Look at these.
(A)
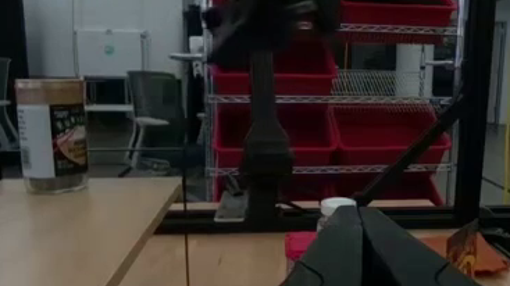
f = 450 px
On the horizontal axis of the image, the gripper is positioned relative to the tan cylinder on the right.
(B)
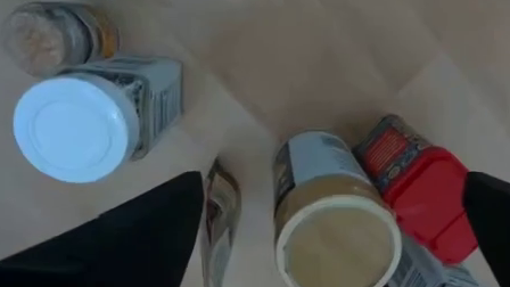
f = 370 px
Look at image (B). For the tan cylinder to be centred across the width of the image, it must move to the left.
